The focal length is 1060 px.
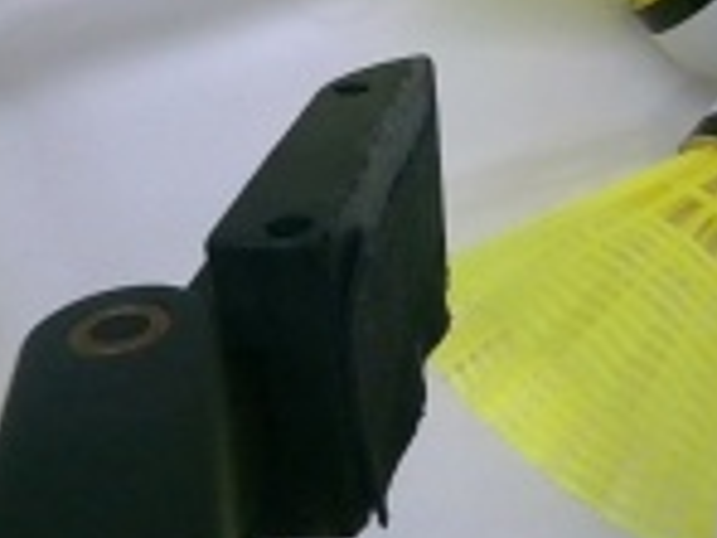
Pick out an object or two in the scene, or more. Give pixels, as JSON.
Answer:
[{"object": "yellow shuttlecock", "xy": [637, 327]}]

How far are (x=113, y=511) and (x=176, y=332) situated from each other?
1.7 centimetres

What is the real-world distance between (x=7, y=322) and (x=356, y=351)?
0.483 feet

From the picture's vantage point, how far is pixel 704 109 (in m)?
0.19

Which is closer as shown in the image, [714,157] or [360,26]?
[714,157]

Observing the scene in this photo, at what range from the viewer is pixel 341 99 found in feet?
0.34

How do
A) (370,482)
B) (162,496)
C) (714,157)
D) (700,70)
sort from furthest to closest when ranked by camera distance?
(700,70) → (714,157) → (370,482) → (162,496)

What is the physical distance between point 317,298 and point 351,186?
0.037 feet

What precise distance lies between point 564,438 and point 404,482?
0.04 metres

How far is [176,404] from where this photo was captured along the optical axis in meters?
0.07

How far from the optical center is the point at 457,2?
7.98 inches

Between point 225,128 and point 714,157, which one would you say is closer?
point 714,157

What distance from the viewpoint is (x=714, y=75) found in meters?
0.19

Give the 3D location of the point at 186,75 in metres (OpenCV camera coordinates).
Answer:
(-0.031, -0.037, 0.211)

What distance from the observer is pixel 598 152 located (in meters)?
0.20

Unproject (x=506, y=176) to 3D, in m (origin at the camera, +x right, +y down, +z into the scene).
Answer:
(0.028, -0.018, 0.202)

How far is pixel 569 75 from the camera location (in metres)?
0.20

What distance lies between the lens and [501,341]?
181 mm
